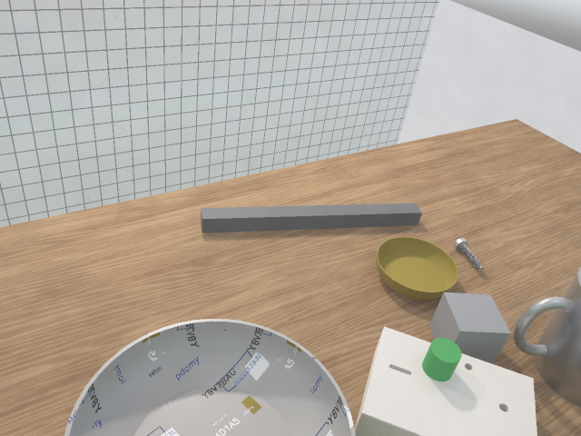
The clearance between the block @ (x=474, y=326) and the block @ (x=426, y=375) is 0.5 inches.
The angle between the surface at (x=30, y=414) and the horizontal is 0°.
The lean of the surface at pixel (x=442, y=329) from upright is 0°.
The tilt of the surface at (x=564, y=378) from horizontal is 85°.
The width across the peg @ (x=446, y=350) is 0.9 inches.
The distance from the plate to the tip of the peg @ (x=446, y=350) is 0.9 inches.
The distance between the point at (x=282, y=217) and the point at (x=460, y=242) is 8.1 inches.
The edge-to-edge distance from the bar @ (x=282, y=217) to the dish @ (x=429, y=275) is 1.8 inches.
